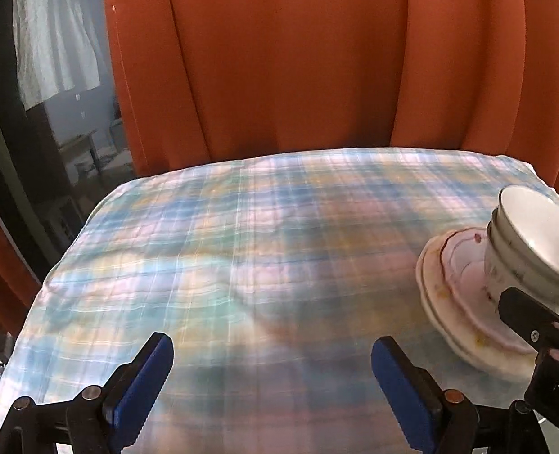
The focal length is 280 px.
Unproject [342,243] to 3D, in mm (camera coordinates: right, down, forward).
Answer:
(78, 20, 334)

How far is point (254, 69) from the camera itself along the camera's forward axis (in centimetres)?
47.6

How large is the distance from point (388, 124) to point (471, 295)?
477 millimetres

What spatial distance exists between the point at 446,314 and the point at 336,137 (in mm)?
475

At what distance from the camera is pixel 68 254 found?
362 mm

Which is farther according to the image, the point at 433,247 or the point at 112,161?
the point at 112,161

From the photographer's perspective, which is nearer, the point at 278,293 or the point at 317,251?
the point at 278,293

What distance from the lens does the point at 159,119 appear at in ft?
1.685

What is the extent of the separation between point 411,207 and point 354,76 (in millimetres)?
305

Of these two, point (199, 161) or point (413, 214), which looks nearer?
point (413, 214)

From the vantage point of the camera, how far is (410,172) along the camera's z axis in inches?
19.50

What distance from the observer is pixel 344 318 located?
0.246 meters

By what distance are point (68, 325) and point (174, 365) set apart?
16.7 cm

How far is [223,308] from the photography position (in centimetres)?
26.4

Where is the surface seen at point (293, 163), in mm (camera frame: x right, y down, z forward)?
(28, -128, 543)

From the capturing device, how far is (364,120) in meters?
0.562

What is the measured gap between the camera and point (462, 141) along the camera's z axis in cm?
58.8
